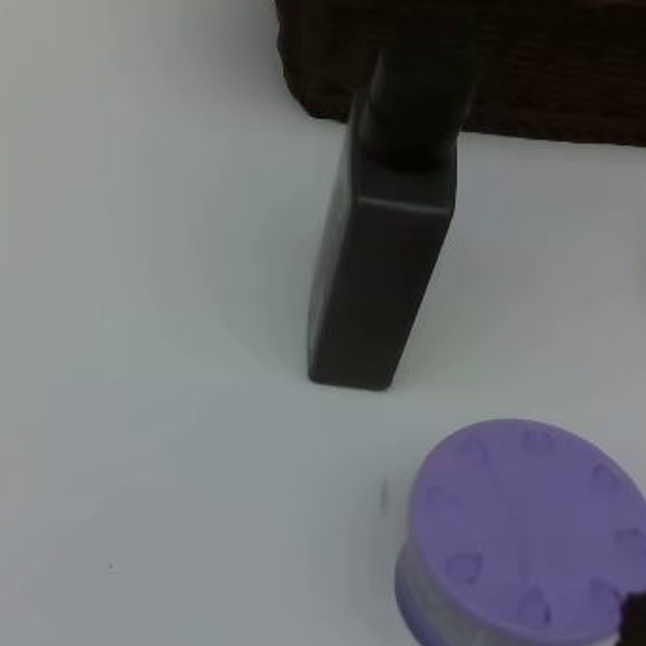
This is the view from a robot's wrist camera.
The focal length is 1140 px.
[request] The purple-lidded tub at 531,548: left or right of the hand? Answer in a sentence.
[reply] Measured against the claw, the purple-lidded tub at 531,548 lies right.
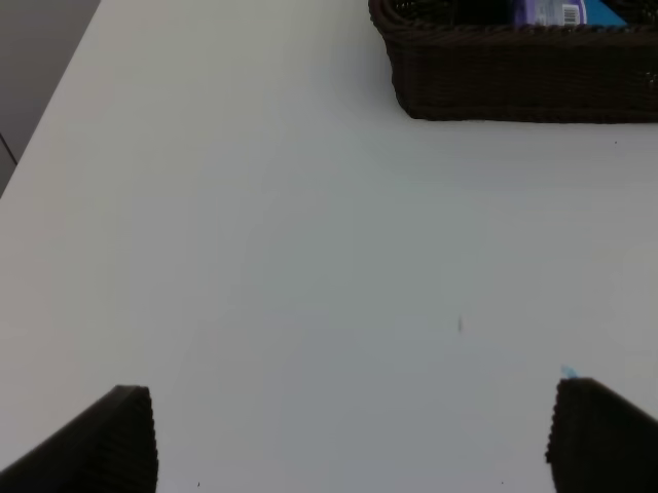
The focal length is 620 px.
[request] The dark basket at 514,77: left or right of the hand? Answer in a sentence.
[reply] Measured against the claw, the dark basket at 514,77 lies right.
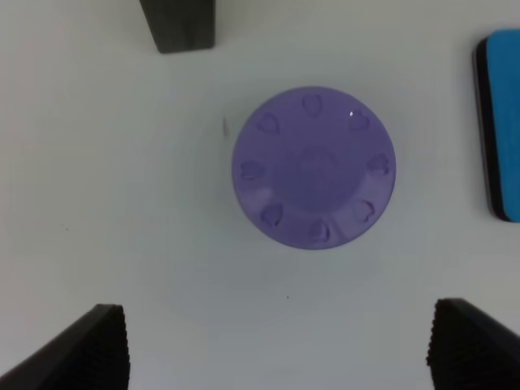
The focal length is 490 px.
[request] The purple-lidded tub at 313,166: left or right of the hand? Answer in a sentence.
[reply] Measured against the claw, the purple-lidded tub at 313,166 lies right.
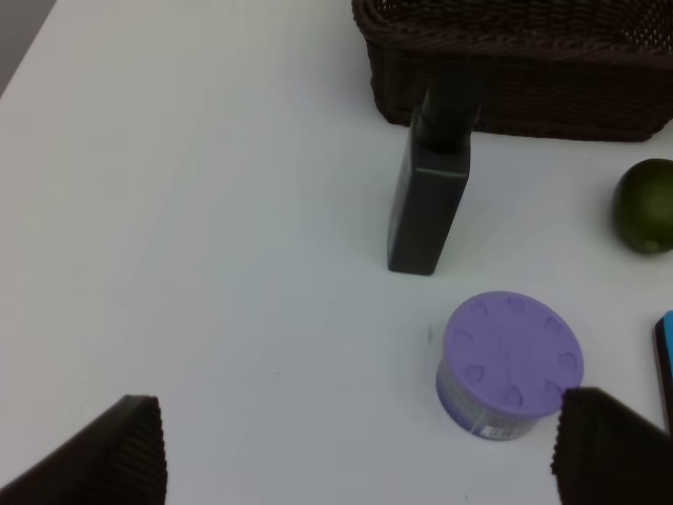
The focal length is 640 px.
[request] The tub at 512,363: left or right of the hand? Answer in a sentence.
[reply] Measured against the claw, the tub at 512,363 lies right.
